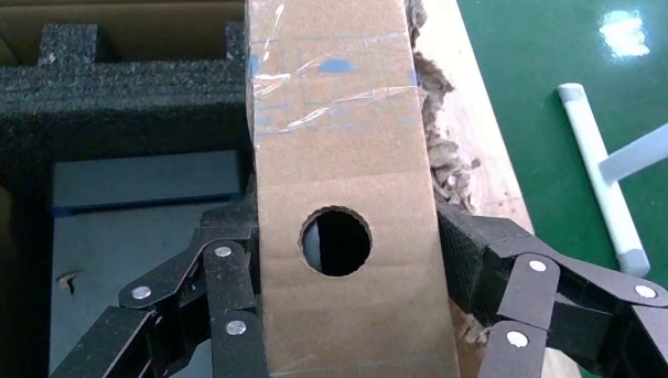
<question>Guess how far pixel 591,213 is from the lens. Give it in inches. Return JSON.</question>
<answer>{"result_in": 40.8}</answer>
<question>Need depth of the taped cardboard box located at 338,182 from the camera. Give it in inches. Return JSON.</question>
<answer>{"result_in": 5.2}</answer>
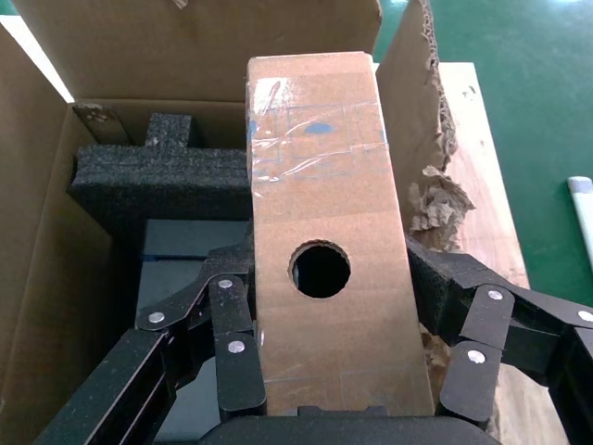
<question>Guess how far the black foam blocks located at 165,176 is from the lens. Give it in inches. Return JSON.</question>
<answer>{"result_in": 13.5}</answer>
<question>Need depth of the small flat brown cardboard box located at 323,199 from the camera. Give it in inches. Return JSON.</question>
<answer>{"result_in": 5.2}</answer>
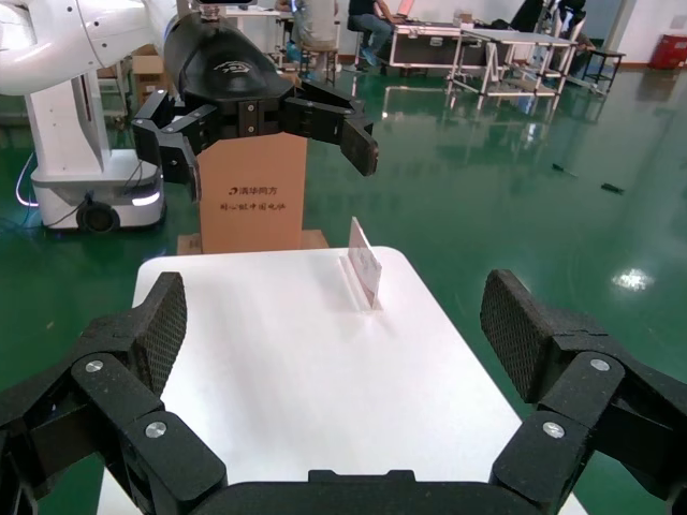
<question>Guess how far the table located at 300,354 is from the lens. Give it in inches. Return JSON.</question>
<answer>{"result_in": 27.5}</answer>
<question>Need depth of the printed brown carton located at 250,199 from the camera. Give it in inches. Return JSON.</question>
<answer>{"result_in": 54.7}</answer>
